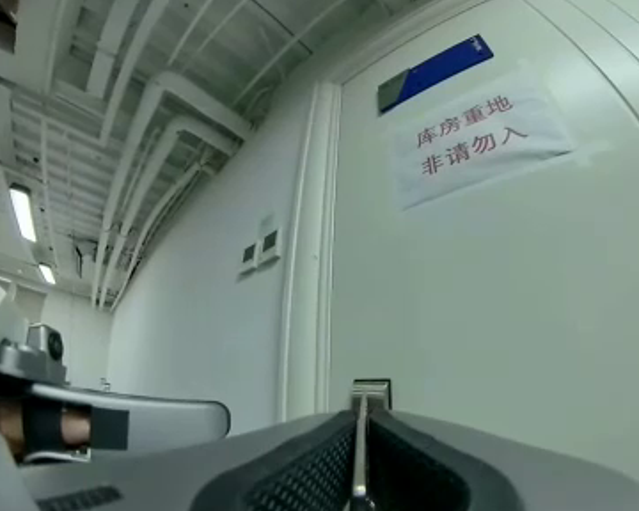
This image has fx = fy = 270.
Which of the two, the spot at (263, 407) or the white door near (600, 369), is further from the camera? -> The spot at (263, 407) is the more distant one.
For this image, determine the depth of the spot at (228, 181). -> It's roughly 51 inches from the lens.
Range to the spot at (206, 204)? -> I'd say 58 inches.
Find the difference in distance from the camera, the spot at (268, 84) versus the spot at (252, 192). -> Just about 13 inches.
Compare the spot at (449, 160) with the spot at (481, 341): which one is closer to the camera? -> Going with the spot at (481, 341).
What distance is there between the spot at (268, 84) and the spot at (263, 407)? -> It's about 58 inches.
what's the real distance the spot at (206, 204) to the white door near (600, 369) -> I get 64 inches.
